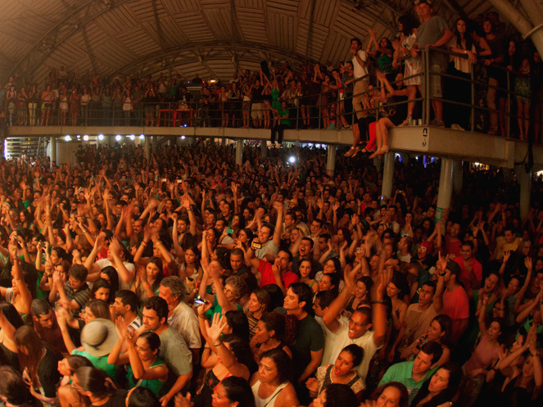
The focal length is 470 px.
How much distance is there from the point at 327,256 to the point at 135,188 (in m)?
4.79

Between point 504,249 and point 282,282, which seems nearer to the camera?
point 282,282

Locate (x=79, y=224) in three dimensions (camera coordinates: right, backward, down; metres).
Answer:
(-2.25, -5.46, 0.25)

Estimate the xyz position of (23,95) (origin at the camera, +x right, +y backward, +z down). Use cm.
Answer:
(-813, -1516, -354)

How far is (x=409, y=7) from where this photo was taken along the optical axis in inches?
489

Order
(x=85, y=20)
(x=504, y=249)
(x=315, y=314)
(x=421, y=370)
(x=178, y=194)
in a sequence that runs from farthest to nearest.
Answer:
(x=85, y=20), (x=178, y=194), (x=504, y=249), (x=315, y=314), (x=421, y=370)

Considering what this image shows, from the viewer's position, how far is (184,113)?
16045mm

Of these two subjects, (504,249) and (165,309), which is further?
(504,249)

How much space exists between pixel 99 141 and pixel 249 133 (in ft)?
44.2

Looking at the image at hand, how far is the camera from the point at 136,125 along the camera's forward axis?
1632cm

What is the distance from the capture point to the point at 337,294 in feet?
11.4

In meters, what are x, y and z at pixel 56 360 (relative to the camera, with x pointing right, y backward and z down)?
(-1.36, -2.95, 1.00)

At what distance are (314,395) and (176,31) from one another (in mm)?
19012

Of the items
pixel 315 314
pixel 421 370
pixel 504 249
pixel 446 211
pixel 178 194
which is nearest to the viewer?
pixel 421 370

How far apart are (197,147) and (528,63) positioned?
1521 cm

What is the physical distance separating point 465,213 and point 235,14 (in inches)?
523

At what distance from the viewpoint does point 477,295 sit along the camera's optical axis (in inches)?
173

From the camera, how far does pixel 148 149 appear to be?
17638mm

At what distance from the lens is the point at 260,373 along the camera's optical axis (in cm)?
261

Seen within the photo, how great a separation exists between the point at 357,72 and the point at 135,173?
7725 millimetres

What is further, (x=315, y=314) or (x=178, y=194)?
(x=178, y=194)

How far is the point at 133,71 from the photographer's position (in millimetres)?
21895

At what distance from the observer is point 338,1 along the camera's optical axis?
14.1m
